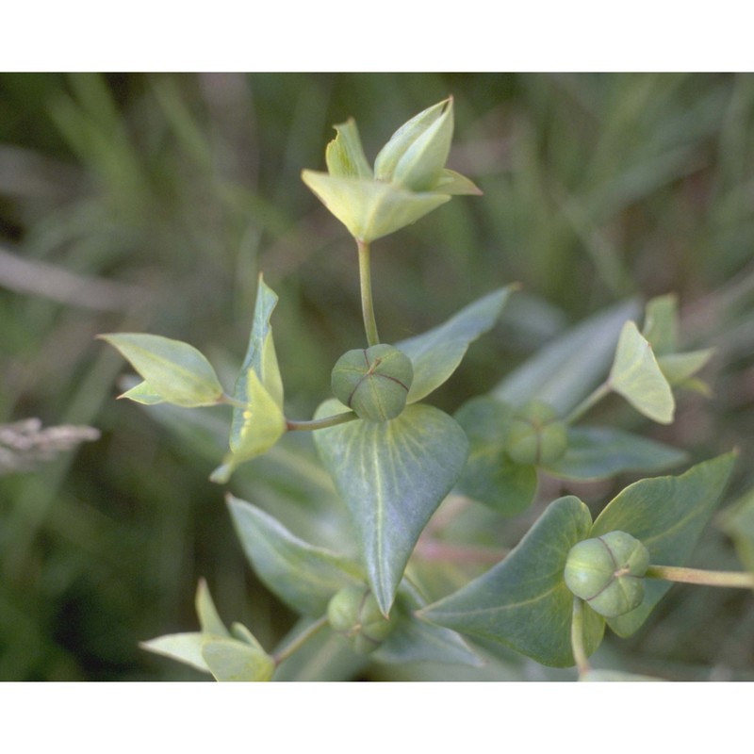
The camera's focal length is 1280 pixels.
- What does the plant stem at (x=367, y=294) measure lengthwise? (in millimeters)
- Estimated 16mm.
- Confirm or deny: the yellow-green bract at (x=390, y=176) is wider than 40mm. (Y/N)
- N
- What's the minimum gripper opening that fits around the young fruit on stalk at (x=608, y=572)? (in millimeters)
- roughly 13mm
